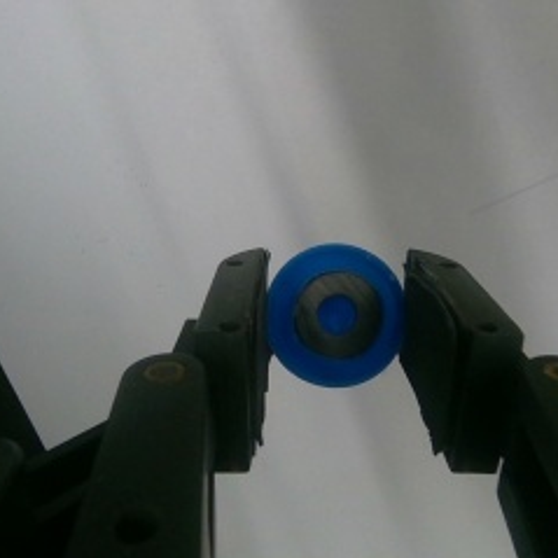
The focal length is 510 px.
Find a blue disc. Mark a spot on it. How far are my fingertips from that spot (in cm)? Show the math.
Where the fingertips would meet: at (335, 309), depth ≈ 11.2 cm
Blue disc: at (356, 307), depth ≈ 8.9 cm
Forward = object depth − fingertip depth = 8.9 − 11.2 = -2.3 cm
Right of the fingertips ≈ 0.2 cm
Down from the fingertips ≈ -0.2 cm
Distance = √(forward² + right² + down²) = √((-2.3)² + 0.2² + (-0.2)²) = 2.3 cm
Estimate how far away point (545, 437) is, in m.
0.060
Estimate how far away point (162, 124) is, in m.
0.206
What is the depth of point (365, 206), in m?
0.219
